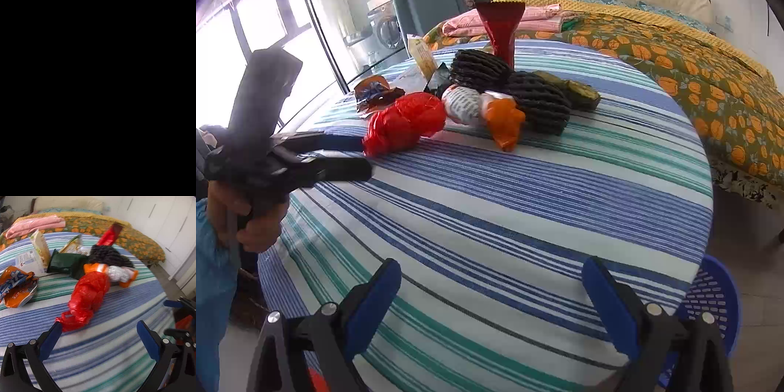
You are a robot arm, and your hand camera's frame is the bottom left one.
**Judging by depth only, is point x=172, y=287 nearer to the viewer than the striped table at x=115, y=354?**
No

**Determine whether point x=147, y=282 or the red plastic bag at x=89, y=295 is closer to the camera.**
The red plastic bag at x=89, y=295

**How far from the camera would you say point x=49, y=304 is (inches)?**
5.3 in

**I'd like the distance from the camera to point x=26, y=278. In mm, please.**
113 mm

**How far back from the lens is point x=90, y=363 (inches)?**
3.8 in

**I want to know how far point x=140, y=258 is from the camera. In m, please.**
0.696 m

